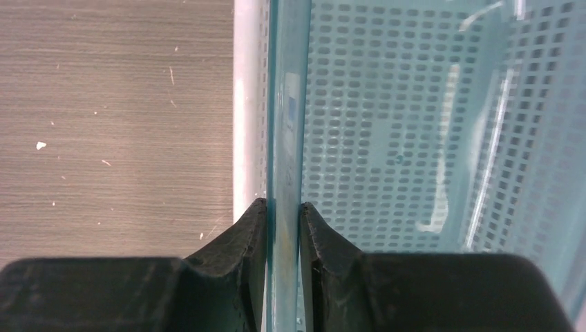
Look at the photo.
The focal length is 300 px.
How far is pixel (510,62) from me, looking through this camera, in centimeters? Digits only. 27.7
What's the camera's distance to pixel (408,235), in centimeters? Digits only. 31.8
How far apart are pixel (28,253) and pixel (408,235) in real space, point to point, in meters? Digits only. 0.418
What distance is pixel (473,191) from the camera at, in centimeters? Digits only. 30.7
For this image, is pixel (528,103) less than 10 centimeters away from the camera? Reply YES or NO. NO
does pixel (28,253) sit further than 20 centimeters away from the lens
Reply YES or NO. YES
